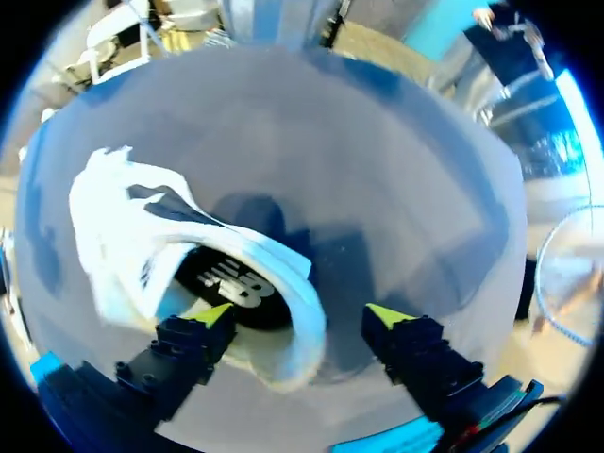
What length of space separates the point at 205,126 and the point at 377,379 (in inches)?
15.21

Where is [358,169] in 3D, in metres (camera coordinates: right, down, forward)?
(0.063, -0.067, 0.203)

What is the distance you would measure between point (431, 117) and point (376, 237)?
0.733 feet

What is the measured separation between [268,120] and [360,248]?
16.9 centimetres

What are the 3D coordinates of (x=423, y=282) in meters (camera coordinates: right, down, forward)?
(0.158, 0.066, 0.216)

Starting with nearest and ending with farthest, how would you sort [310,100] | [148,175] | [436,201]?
1. [148,175]
2. [310,100]
3. [436,201]

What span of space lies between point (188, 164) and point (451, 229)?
1.124 feet

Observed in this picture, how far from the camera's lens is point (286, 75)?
19.1cm

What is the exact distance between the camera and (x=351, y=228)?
201 millimetres

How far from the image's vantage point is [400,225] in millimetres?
211

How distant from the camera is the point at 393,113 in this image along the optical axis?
212 millimetres

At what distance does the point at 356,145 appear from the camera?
20.3cm

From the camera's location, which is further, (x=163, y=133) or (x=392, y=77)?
(x=392, y=77)

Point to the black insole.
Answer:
[265, 304]

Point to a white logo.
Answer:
(231, 281)

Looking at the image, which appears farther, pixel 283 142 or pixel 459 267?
pixel 459 267

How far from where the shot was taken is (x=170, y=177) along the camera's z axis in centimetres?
17.2

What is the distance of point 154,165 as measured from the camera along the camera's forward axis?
0.170m

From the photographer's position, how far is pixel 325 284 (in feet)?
0.645
